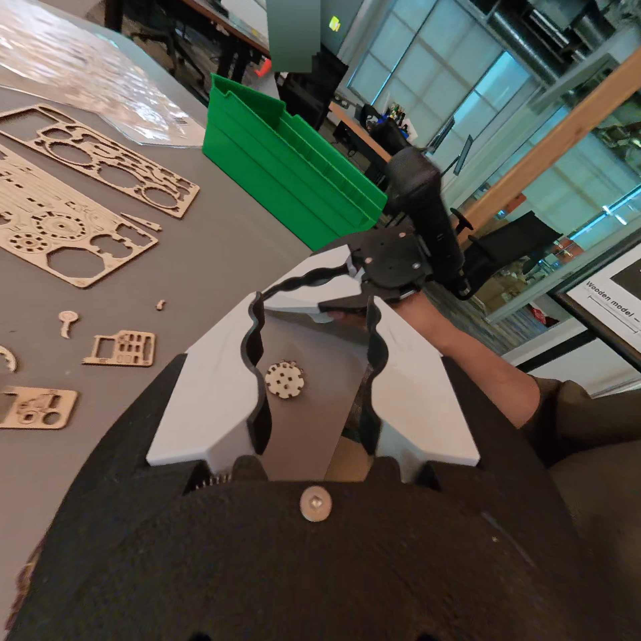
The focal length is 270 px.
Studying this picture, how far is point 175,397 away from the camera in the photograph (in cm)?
7.5

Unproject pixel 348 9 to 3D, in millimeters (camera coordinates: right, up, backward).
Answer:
(446, 4915, -4255)

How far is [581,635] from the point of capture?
3.8cm

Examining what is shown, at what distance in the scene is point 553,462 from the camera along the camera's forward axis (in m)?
0.299

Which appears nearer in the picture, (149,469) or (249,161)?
(149,469)

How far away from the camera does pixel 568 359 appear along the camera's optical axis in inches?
91.83

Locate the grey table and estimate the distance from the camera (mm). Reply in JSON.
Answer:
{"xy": [215, 277], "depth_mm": 282}

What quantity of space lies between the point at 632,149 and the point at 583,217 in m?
1.046

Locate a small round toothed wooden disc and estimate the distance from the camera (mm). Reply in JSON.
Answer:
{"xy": [284, 380], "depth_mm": 241}

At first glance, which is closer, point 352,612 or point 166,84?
point 352,612

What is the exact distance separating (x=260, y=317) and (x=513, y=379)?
34.9 cm

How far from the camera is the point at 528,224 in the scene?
1803 mm

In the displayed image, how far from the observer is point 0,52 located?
0.304 meters

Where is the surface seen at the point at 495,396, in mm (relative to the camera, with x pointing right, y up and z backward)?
(214, -92, -327)

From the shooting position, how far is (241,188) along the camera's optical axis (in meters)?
0.436

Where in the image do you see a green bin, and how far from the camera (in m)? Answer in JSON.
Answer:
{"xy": [294, 173], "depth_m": 0.385}

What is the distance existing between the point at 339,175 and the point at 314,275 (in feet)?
1.237

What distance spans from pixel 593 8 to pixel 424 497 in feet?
18.415

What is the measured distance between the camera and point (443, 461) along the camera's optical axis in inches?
2.42

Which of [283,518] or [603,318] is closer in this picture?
[283,518]
